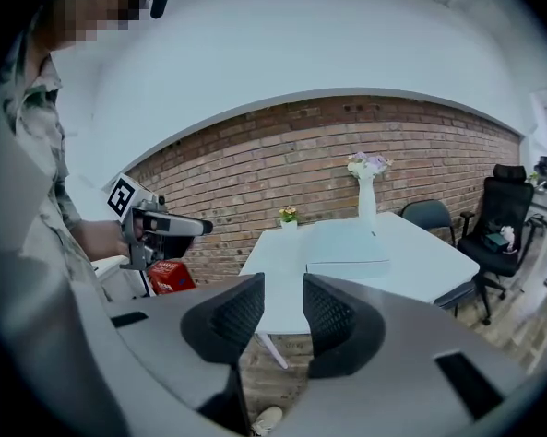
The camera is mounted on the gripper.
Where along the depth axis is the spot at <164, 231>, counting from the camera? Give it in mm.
195

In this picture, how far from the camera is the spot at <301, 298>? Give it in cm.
35.5

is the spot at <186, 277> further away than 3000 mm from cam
Nope.

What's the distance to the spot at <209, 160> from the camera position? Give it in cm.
81.0

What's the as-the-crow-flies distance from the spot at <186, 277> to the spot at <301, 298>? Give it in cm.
122.9

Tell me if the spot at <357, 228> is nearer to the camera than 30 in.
Yep.

